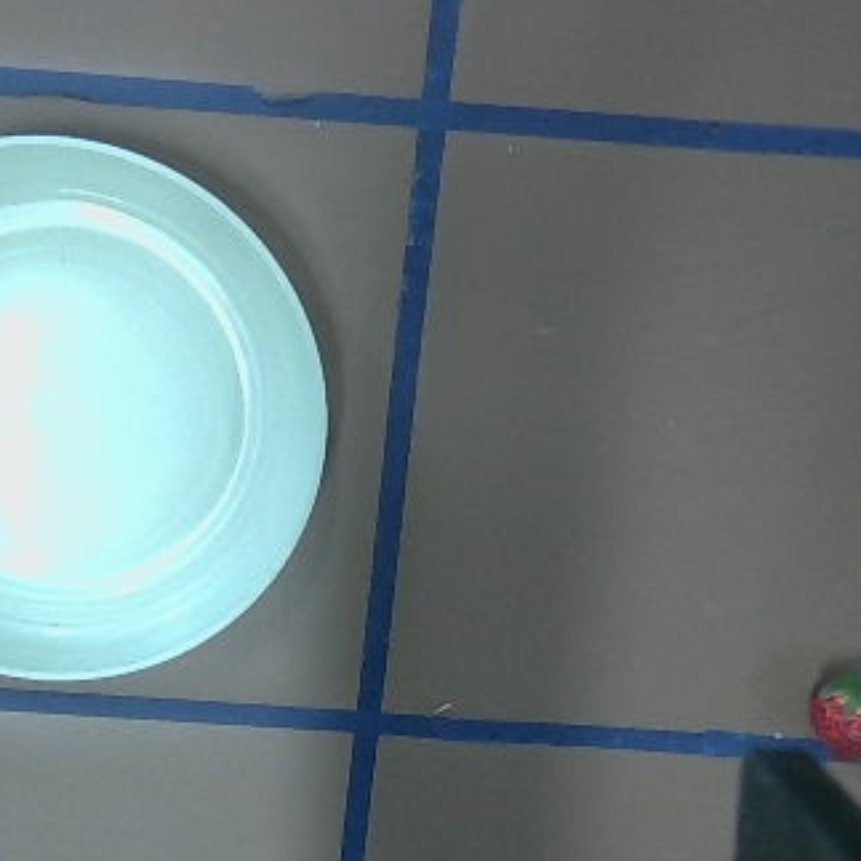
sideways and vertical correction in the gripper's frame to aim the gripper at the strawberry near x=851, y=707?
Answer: Move 20.3 cm right and 11.3 cm down.
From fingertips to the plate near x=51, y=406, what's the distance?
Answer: Close to 32.1 cm.
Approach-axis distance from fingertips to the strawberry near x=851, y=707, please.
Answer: I'd say 30.4 cm.
